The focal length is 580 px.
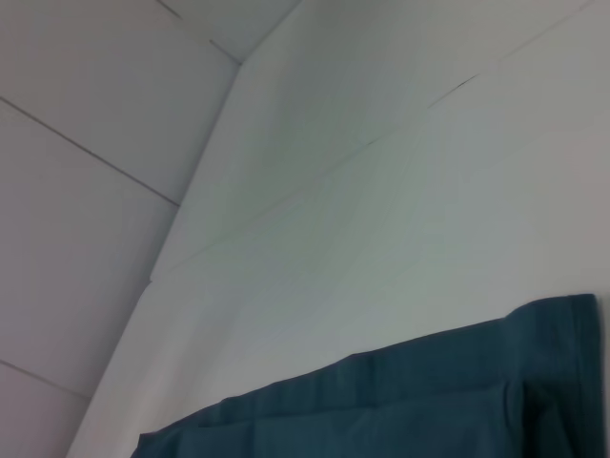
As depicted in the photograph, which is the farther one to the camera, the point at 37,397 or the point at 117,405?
the point at 37,397

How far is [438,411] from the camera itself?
11.87 inches

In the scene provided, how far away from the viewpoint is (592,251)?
30.8 centimetres

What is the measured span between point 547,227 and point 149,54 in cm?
101.6

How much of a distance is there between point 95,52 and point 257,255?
65.9 centimetres

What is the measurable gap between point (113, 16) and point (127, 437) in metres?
0.811

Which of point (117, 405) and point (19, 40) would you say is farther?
point (19, 40)

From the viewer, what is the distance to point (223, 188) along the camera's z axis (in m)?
0.949

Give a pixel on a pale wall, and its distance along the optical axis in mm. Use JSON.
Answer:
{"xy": [87, 191], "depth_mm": 1050}

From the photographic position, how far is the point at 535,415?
265 millimetres

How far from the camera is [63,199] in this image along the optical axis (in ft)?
3.356

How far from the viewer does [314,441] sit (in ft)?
1.282

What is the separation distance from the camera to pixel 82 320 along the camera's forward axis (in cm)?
100.6

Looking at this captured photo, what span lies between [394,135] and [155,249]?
674 millimetres

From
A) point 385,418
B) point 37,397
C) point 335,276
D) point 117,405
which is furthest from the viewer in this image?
point 37,397

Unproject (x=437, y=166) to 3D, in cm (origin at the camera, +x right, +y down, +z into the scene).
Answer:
(10.3, -5.3, 47.0)

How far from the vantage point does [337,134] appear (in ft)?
2.211

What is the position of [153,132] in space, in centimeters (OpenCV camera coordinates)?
(-31.0, -19.7, 114.9)
